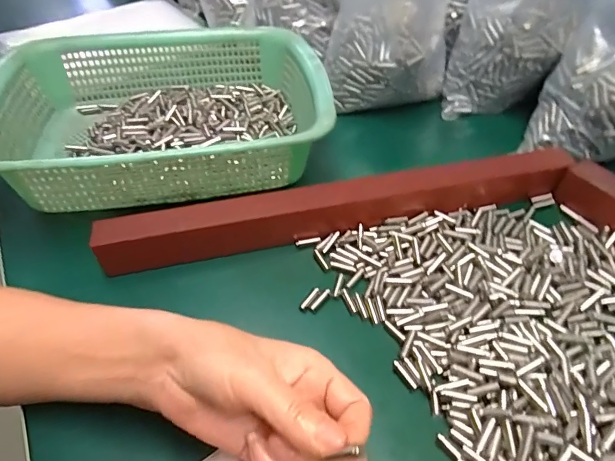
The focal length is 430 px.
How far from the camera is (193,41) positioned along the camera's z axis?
47.0cm

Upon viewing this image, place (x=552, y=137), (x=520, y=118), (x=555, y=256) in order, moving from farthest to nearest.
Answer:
(x=520, y=118) > (x=552, y=137) > (x=555, y=256)

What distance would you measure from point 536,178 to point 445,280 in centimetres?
13.9

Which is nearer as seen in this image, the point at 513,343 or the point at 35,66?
the point at 513,343

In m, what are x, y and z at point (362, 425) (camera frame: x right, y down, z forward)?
(0.027, 0.093, 0.206)

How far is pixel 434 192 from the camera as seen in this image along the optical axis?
0.36 meters

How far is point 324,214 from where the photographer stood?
0.34 metres

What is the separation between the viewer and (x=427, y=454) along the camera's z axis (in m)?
0.25

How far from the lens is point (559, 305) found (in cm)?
30.9

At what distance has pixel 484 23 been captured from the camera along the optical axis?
17.41 inches

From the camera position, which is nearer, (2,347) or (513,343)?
(2,347)

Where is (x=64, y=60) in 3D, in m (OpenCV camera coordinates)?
(-0.254, -0.178, 0.452)

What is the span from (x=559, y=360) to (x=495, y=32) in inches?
12.61

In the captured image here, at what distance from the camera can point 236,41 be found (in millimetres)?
485

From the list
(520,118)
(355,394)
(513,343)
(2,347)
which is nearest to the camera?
(355,394)

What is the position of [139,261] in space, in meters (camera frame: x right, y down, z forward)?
(-0.130, 0.024, 0.334)

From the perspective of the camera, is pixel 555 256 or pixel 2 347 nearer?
pixel 2 347

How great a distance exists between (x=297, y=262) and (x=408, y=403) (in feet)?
0.44

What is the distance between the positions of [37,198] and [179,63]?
1.105ft

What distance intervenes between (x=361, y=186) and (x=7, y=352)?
26.0cm

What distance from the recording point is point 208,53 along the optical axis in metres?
0.60

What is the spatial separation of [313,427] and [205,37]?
426 mm

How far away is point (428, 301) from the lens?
1.022ft
